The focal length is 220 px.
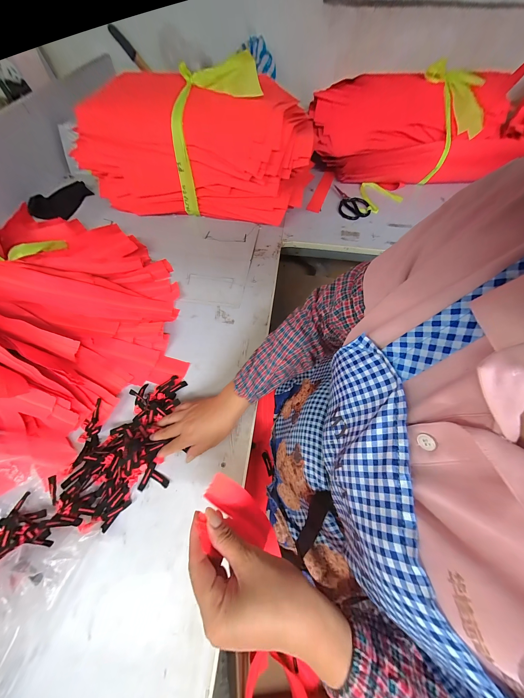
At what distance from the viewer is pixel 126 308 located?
0.515m

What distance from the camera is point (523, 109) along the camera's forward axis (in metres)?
0.760

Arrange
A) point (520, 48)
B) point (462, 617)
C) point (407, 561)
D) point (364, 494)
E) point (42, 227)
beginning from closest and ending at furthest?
1. point (462, 617)
2. point (407, 561)
3. point (364, 494)
4. point (42, 227)
5. point (520, 48)

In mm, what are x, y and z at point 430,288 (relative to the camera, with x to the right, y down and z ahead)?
(129, -47, 169)

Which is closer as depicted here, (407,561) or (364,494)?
(407,561)

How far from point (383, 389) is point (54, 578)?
0.508 m

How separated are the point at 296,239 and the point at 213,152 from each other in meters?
0.311

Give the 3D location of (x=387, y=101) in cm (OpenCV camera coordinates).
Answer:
(42.9, -84.7, 75.7)

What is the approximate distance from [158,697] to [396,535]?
0.411 meters

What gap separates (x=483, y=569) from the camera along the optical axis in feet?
0.385

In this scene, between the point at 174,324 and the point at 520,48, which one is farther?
the point at 520,48

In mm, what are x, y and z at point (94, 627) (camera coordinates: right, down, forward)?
(-238, 396, 315)

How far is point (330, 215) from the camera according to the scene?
0.741 m

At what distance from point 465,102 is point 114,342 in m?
1.205

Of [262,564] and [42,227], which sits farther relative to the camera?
[42,227]

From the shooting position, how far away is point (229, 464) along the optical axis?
0.402 m

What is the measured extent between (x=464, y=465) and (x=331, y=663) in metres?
0.187

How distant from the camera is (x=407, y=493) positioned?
0.497 feet

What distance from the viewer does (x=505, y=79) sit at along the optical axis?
0.728 m

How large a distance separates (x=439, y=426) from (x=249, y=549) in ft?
0.646

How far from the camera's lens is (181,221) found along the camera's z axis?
0.731m

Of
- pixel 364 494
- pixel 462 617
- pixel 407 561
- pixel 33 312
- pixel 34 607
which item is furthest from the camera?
pixel 33 312

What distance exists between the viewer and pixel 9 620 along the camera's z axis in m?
0.294
